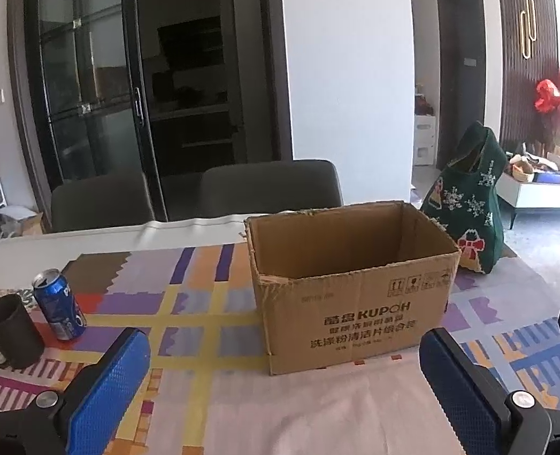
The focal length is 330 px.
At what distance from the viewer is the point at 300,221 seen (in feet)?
1.435

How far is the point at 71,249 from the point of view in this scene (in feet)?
2.379

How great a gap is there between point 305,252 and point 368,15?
1285 mm

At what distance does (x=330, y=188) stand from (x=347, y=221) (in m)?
0.398

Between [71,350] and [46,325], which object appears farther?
[46,325]

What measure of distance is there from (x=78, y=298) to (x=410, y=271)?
0.571m

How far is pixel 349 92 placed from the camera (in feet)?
4.508

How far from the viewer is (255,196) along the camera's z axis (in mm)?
833

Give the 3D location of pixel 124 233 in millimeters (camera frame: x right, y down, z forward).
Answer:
(-399, 13, 780)

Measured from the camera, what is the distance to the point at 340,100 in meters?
1.392

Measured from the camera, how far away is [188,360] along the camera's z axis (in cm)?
40.4

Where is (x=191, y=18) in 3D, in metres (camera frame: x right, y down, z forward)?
(-0.934, -2.192, 2.860)

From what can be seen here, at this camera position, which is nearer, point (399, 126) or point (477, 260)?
point (477, 260)

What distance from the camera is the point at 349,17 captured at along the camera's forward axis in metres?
1.217

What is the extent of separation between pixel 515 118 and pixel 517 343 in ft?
8.225

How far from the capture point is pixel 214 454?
279 mm

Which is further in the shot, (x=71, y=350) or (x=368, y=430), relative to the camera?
(x=71, y=350)

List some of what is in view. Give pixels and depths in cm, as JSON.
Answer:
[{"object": "box", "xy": [353, 285], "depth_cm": 31.8}]
